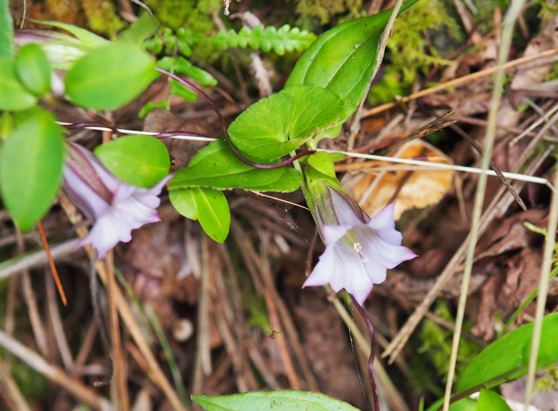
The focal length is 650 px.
(1) how long is the orange-brown pine needle at (52,263)
Answer in millimeters. Digits only.
Solution: 27
(2) Which would the camera see as farther away: the thin dry stalk at (455,261) or the dark purple stem at (224,126)?
Solution: thin dry stalk
(3) teleop here, will the curled dead leaf at (401,181) fit between the pads at 35 millimeters open? True or false?
Solution: true
(4) How much jaw opening does the bell-shaped flower at (354,243) require, in millimeters? Digits only.
Solution: 29
